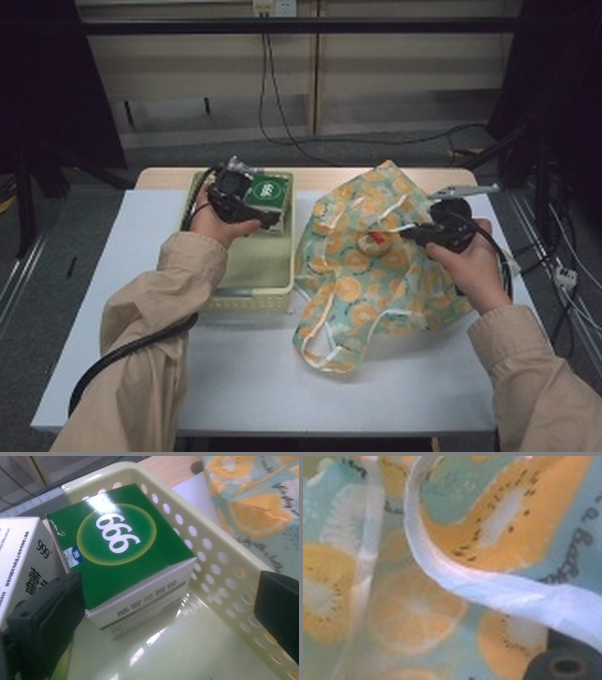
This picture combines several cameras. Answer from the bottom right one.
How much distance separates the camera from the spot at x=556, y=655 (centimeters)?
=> 7.4cm
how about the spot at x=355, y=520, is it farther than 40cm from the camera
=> no
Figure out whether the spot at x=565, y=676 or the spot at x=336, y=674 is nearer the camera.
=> the spot at x=565, y=676
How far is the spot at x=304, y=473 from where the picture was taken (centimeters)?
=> 26.4cm
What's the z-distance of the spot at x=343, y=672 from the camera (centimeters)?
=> 23.2cm
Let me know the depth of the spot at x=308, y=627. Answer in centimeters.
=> 23.3cm
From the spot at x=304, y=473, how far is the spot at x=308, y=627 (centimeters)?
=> 7.7cm
